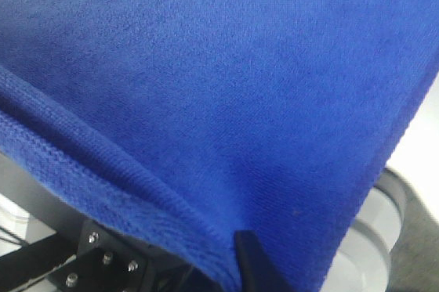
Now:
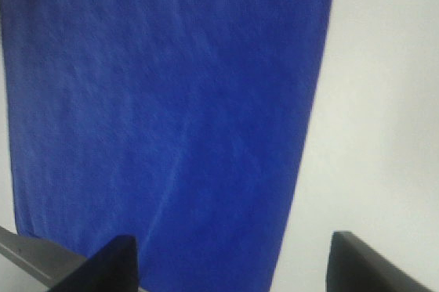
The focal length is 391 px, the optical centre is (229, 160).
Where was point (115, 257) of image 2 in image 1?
on the gripper
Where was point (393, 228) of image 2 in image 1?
out of view
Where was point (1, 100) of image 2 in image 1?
out of view
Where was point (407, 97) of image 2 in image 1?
out of view
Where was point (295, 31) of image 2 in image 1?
out of view
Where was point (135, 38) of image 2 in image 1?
out of view
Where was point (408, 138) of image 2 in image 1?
out of view
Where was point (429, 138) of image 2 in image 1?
out of view
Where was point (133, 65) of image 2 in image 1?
out of view
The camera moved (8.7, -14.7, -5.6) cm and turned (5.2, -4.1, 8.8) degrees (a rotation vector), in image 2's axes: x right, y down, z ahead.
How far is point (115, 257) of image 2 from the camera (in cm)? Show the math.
Same point in image 1: it moves with the camera, so can't triangulate
Depth ≈ 10.1 cm
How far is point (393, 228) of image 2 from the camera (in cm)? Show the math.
Same point in image 1: out of view, so can't triangulate
Depth ≈ 26.2 cm
